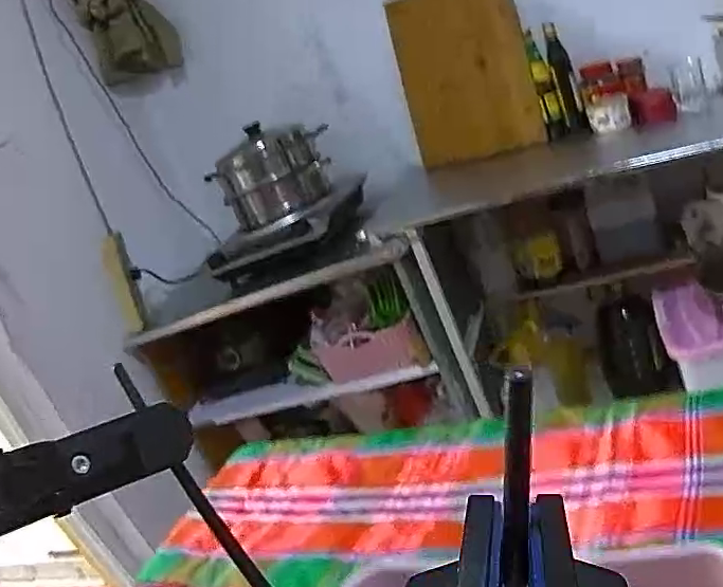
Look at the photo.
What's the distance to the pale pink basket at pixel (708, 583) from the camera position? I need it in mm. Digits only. 177
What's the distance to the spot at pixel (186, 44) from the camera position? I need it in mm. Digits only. 1693
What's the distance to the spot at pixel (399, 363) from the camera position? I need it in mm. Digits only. 1355
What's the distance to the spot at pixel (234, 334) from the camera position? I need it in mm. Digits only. 1625
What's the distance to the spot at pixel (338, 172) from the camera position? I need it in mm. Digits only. 1740
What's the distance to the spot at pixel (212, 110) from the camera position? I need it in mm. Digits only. 1759
